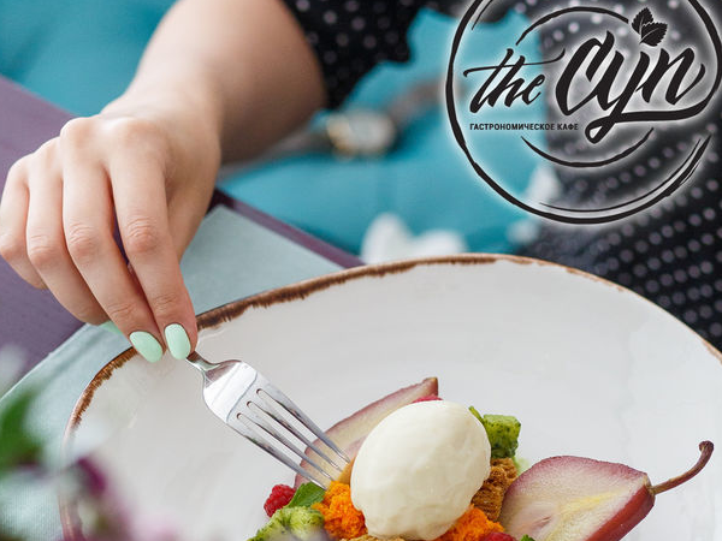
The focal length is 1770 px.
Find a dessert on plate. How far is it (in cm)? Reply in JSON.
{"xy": [438, 537], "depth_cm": 76.4}
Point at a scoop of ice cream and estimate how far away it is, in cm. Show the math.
Position in the image: (419, 470)
Opposite edges: (367, 530), (471, 411)
Apparent span = sqrt((471 - 367)^2 + (530 - 411)^2) = 158 px
True span: about 6.7 cm
Depth = focal length * true span / apparent span = 1770 * 6.7 / 158 = 75.1 cm
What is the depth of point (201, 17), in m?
1.00
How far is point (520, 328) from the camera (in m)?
0.85
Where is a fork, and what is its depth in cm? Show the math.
Position in the image: (268, 420)
Opposite edges: (189, 355), (337, 474)
Apparent span = sqrt((337 - 189)^2 + (474 - 355)^2) = 190 px
True span: about 8.4 cm
Depth = focal length * true span / apparent span = 1770 * 8.4 / 190 = 78.3 cm
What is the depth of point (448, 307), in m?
0.85
